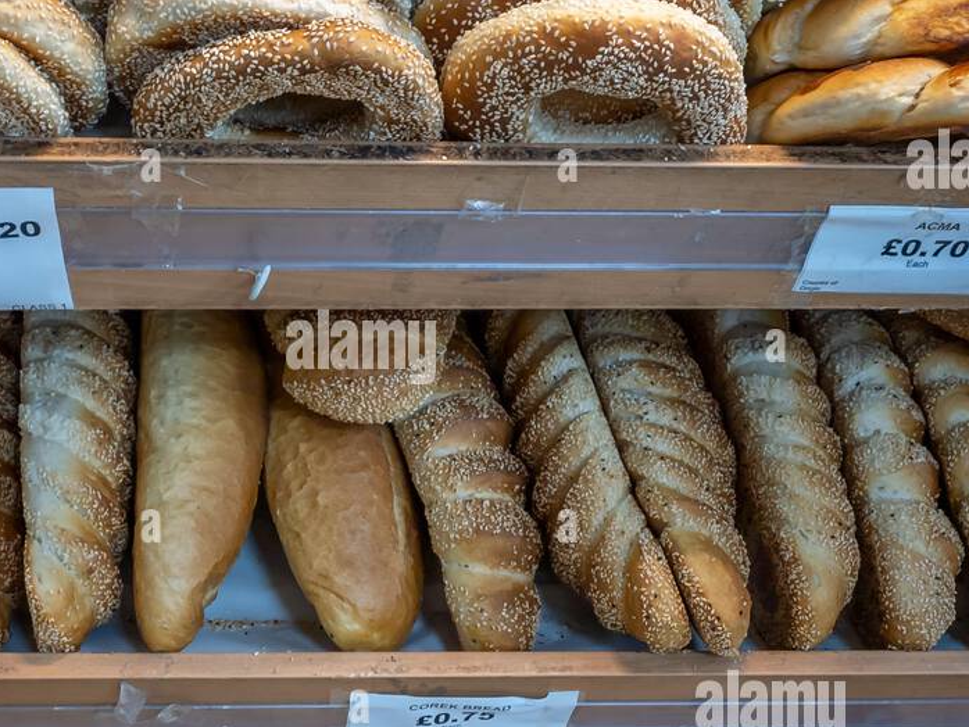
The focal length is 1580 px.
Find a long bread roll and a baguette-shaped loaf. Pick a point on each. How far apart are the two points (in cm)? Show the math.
Long bread roll: at (675, 461), depth ≈ 77.2 cm
Baguette-shaped loaf: at (192, 466), depth ≈ 74.7 cm
Gap in the image plane ≈ 23.4 cm
Depth gap = 77.2 − 74.7 = 2.5 cm
Total distance = √(gap in the image plane² + depth gap²) = √(23.4² + 2.5²) = 23.5 cm
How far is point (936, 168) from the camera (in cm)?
61.7
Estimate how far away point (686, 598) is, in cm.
74.1
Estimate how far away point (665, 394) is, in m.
0.793
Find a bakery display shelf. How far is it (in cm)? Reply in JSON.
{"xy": [283, 683], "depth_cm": 72.7}
